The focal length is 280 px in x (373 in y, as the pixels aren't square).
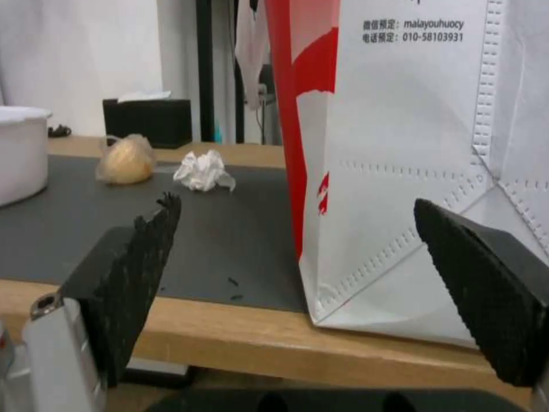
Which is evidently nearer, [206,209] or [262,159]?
[206,209]

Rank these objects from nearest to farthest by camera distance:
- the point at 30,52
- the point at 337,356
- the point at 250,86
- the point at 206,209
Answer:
the point at 337,356 → the point at 250,86 → the point at 206,209 → the point at 30,52

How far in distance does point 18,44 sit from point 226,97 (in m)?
0.806

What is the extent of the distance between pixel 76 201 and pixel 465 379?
525 millimetres

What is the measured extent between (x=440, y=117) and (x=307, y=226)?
0.109 meters

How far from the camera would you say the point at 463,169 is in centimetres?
18.2

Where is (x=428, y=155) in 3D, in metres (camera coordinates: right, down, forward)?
(0.102, -0.025, 0.185)

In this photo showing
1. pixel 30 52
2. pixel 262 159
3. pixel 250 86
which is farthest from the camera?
pixel 30 52

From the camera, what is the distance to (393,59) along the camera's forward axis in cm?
18.0

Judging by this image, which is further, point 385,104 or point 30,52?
point 30,52

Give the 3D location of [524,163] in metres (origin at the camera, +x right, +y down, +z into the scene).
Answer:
(0.156, -0.020, 0.173)

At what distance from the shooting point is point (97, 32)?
854 mm

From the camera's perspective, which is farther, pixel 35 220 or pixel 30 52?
pixel 30 52

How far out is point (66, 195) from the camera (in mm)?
466

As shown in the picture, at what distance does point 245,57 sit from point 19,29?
974 millimetres

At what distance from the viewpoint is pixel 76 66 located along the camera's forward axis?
0.880m

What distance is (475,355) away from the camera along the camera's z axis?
222 millimetres

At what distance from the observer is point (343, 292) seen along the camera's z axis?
222mm

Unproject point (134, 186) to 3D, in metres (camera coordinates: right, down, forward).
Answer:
(-0.248, -0.025, 0.500)

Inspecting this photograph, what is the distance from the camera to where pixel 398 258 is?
0.674ft

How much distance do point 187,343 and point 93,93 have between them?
2.954 feet

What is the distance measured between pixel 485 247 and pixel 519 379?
0.028 metres

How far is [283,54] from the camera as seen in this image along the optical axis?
0.730 feet
